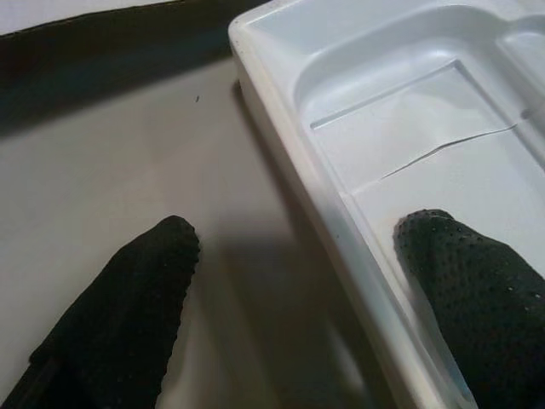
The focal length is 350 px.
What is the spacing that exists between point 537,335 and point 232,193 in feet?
0.28

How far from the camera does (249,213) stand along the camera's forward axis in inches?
4.25

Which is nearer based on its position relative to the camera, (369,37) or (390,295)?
(390,295)

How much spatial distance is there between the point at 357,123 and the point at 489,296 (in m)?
0.07

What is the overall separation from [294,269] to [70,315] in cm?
5.8

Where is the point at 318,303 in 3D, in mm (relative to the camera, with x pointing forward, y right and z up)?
(97, 12, -28)

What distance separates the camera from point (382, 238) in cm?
10.1

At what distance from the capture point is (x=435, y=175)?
0.352ft

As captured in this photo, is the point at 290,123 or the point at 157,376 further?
the point at 290,123

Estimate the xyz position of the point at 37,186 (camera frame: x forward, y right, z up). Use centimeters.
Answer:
(11.3, -8.0, 0.6)

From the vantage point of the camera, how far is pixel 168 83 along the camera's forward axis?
0.403 ft

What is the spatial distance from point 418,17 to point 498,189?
0.209 ft

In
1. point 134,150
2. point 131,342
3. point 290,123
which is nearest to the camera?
point 131,342

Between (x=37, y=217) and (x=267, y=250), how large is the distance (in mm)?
76

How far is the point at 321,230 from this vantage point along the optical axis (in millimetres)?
82

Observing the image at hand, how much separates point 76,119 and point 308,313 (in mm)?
103

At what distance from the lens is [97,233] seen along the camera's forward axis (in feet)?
0.35

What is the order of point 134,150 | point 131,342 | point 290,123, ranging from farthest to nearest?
point 134,150
point 290,123
point 131,342

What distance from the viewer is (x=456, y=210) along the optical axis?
0.338 feet

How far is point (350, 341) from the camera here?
9.3 centimetres

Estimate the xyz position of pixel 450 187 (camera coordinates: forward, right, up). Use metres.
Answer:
(0.106, 0.055, 0.006)

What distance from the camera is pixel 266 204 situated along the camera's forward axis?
0.11 metres

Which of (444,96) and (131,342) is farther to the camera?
(444,96)
